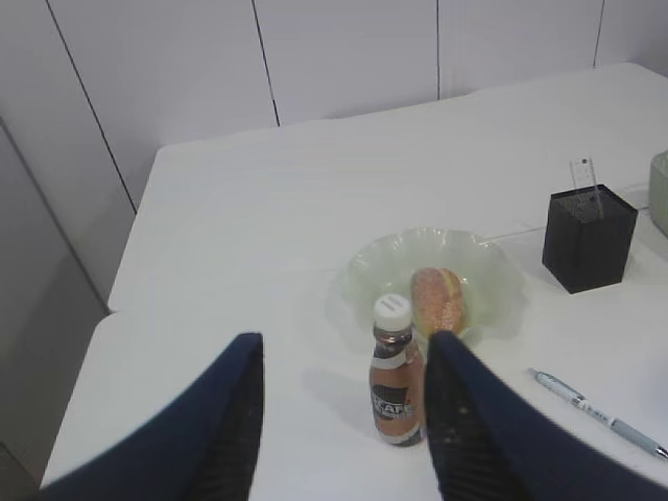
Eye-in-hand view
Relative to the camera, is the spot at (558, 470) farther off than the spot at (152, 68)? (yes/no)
No.
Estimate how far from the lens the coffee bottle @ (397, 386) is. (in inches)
Around 18.2 inches.
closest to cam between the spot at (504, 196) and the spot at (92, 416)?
The spot at (92, 416).
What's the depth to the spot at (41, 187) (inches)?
Around 49.9 inches.
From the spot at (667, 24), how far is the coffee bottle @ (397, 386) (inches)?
Around 50.1 inches.
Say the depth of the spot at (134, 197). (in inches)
Around 51.7 inches.
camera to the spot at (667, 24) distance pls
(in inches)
Around 49.5 inches.
